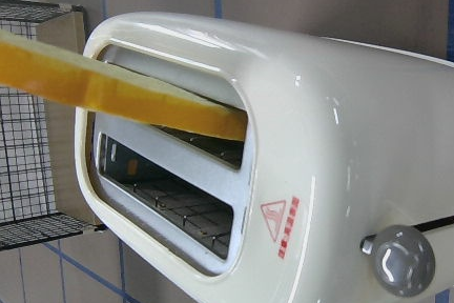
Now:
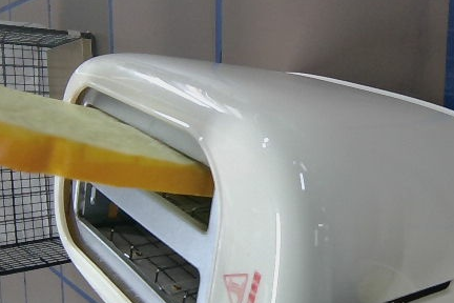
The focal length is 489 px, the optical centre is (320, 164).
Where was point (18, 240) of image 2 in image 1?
[16, 217]
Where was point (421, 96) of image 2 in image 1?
[425, 52]
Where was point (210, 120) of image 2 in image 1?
[242, 63]
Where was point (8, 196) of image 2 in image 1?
[4, 173]
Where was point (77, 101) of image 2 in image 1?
[98, 58]
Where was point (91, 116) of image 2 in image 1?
[115, 68]
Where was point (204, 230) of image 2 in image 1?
[236, 169]
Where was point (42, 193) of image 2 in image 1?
[38, 169]
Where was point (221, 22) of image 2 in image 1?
out of view
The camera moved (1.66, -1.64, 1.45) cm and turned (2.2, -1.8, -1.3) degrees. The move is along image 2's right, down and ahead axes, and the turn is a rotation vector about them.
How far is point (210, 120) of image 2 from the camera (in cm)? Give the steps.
Same point in image 1: (242, 63)
Lens distortion: small
With the camera's turn undone = (242, 63) rotated by (-2.2, 1.8, 1.3) degrees = (260, 81)
Disparity in x = 260 - 210 = 50 px
Pixels from centre = 260 - 320 = -60 px
Depth = (focal length * move right - pixels from centre * move ahead) / disparity = (489 * 1.66 - (-60) * 1.45) / 50 = (811.74 - (-87)) / 50 = 898.74 / 50 = 18.0 cm
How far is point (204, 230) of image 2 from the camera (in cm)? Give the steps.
Same point in image 1: (236, 169)
Lens distortion: small
With the camera's turn undone = (236, 169) rotated by (-2.2, 1.8, 1.3) degrees = (251, 186)
Disparity in x = 251 - 204 = 47 px
Pixels from centre = 251 - 320 = -69 px
Depth = (focal length * move right - pixels from centre * move ahead) / disparity = (489 * 1.66 - (-69) * 1.45) / 47 = (811.74 - (-100.05)) / 47 = 911.79 / 47 = 19.4 cm
